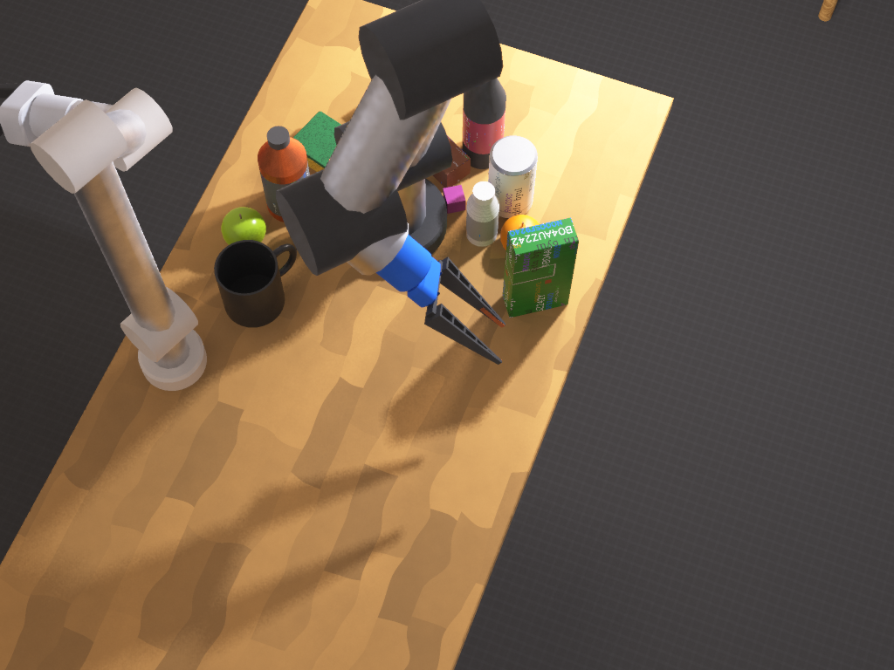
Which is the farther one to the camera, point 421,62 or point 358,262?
point 358,262

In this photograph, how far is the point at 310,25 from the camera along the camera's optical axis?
2.196 metres

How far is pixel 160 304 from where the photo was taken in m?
1.759

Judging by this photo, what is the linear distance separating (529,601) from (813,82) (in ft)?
4.289

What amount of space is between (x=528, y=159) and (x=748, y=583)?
3.363 ft

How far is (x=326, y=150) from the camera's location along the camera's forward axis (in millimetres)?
2056

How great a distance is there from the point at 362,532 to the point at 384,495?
0.191 feet

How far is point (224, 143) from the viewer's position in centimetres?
297.9

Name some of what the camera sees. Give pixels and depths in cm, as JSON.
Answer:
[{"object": "box", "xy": [539, 267], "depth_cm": 186.0}]

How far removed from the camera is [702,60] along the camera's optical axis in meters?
3.077

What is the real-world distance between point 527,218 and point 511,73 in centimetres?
29.1

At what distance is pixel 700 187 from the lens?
2.936 metres

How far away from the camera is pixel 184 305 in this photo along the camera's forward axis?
1818mm

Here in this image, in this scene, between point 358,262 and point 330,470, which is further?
point 330,470

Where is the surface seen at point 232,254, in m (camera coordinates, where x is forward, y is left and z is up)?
(1.932, 0.292, 0.110)

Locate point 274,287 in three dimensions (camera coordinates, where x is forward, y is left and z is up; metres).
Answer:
(1.907, 0.232, 0.064)

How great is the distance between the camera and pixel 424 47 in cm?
147.2

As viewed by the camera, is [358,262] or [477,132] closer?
[358,262]
